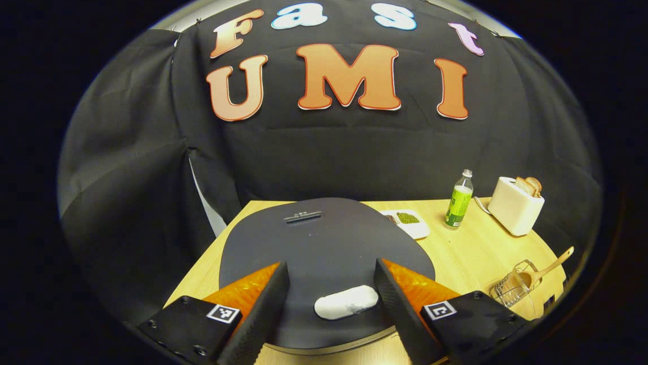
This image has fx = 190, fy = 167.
Please report the distance between the lens and the white button located at x=346, y=302. [inches]
About 4.5 in

Need depth of the table located at x=467, y=255 from the camera. [inches]
About 12.9 in

please estimate depth for pixel x=392, y=93
[inches]
About 21.6 in

